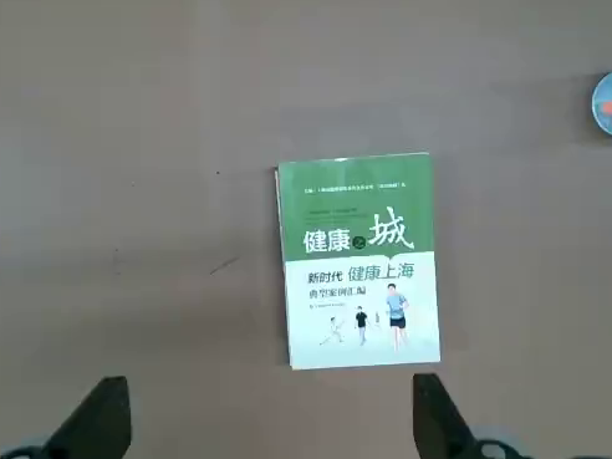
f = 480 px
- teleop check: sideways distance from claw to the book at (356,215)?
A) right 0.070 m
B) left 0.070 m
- A
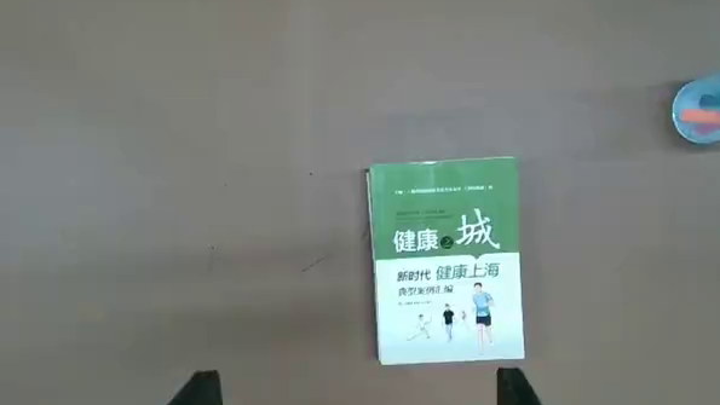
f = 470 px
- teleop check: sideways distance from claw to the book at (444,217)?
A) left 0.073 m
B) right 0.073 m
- B
